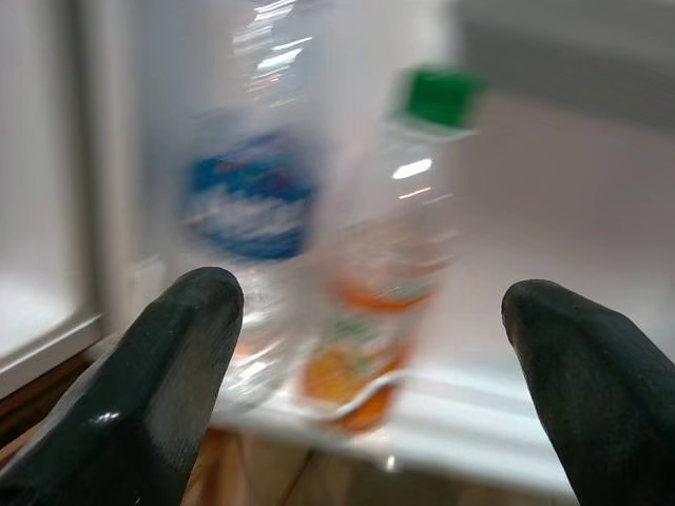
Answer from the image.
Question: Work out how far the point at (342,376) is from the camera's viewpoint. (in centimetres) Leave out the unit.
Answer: 20.1

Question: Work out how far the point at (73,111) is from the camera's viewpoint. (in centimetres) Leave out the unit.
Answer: 21.9

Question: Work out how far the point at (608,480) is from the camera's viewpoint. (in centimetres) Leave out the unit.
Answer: 6.5

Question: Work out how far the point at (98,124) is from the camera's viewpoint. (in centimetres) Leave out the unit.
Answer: 21.1

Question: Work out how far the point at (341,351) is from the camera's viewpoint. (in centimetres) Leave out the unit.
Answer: 19.6

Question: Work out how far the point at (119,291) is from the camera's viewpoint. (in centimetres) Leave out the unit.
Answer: 26.5

